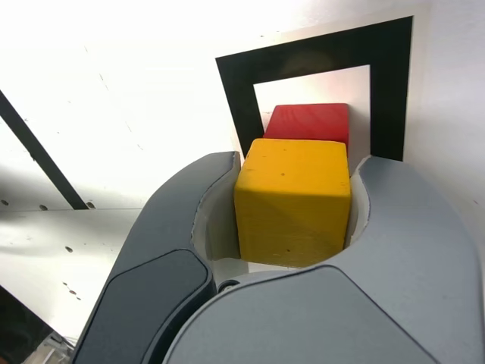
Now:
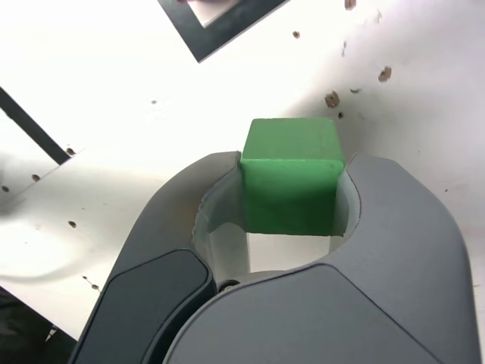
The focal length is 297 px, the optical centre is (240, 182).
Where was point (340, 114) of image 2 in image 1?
hidden
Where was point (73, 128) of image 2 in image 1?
[101, 192]
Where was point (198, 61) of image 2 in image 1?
hidden
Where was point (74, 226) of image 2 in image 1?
[70, 251]
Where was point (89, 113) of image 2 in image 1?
[124, 188]
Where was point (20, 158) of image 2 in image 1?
[31, 189]
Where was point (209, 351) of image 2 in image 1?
on the gripper
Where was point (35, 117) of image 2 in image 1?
[63, 169]
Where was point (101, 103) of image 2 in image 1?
[140, 187]
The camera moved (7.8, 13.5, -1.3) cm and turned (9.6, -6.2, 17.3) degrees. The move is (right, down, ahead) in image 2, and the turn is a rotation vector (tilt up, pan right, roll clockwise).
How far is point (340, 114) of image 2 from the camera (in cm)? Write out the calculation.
Same point in image 1: hidden, so can't triangulate
Depth by eye: about 23.4 cm
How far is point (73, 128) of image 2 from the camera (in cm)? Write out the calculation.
Same point in image 1: (101, 192)
Lens distortion: small
Without the rotation = (101, 192) rotated by (-9.6, 6.2, -17.3) degrees = (151, 276)
Disparity in y = 276 - 128 = 148 px
Pixels from centre = 276 - 182 = 94 px
Depth = (focal length * move down - pixels from centre * move ahead) / disparity = (297 * 13.5 - 94 * (-1.3)) / 148 = (4009.5 - (-122.2)) / 148 = 4131.7 / 148 = 27.9 cm
